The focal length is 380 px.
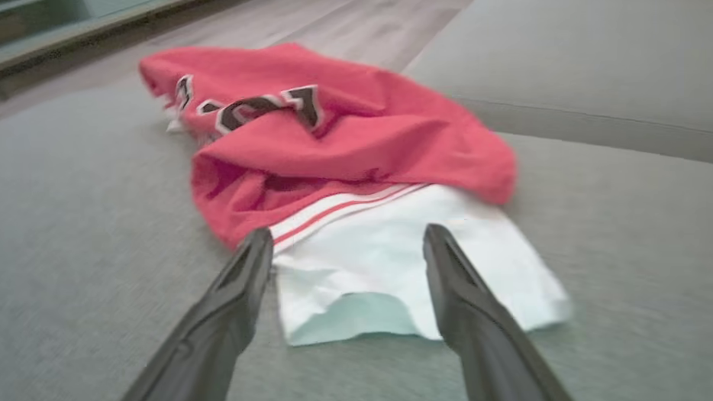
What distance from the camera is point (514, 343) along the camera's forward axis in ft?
0.244

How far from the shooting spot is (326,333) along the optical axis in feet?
0.565

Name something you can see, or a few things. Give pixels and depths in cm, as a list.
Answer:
- white sleeve (380,270): 18.8 cm

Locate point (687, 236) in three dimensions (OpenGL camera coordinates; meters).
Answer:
(0.188, -0.020, -0.215)

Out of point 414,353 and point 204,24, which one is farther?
point 204,24

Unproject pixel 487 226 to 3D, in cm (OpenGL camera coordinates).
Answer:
(7.3, -1.5, -21.3)

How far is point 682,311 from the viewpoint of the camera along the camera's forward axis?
0.176m

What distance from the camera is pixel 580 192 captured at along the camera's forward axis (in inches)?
9.85

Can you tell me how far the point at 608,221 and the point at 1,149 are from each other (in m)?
0.522

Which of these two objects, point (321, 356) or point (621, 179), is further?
point (621, 179)

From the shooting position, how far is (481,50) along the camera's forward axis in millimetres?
523

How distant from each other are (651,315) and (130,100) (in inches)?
19.78

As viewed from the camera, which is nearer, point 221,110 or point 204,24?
point 221,110

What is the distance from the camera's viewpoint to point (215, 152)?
0.732 feet

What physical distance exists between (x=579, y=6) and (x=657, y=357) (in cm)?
63.5

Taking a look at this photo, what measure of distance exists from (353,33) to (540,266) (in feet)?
6.069

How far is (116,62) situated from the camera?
5.693 feet

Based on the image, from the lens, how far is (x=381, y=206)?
214mm
